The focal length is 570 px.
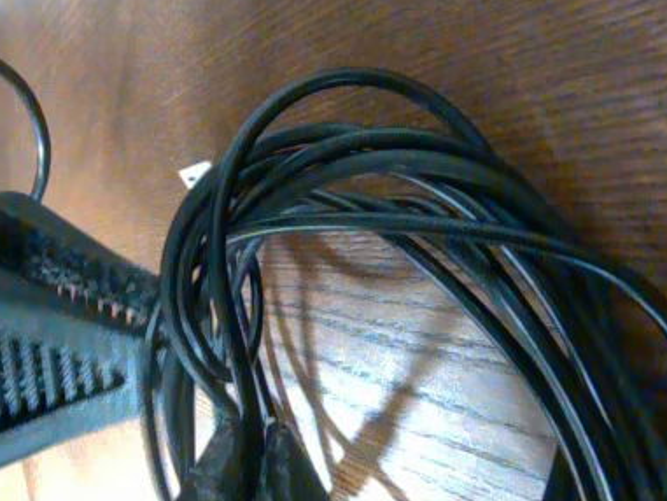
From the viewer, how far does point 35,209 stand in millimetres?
165

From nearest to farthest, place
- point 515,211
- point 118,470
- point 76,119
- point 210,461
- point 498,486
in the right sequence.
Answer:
1. point 210,461
2. point 515,211
3. point 498,486
4. point 76,119
5. point 118,470

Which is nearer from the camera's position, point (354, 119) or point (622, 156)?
point (622, 156)

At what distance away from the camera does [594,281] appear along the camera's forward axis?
0.094m

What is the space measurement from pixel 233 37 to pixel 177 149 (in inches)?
2.24

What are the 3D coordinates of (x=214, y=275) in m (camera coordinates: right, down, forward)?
(-0.021, 0.004, 0.100)

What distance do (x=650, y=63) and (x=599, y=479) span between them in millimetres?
62

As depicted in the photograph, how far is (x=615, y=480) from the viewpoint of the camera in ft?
0.295

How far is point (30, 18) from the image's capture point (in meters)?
0.350

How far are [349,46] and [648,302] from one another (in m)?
0.082

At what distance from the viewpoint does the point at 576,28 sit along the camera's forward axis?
0.094 meters

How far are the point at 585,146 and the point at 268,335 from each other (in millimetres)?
115

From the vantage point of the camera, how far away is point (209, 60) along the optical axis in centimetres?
18.1

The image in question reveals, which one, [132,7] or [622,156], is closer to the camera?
[622,156]

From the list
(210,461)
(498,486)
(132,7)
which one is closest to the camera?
(210,461)

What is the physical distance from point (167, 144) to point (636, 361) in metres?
0.177

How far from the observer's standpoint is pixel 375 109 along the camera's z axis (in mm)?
130

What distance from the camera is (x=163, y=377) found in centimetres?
13.1

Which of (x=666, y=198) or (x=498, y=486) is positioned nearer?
(x=666, y=198)

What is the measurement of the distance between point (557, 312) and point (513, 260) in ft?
0.034

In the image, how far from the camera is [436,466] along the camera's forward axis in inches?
5.33

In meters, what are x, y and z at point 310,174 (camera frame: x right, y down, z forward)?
(-0.005, -0.014, 0.106)

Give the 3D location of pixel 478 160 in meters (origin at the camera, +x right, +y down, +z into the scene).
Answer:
(0.024, -0.015, 0.099)
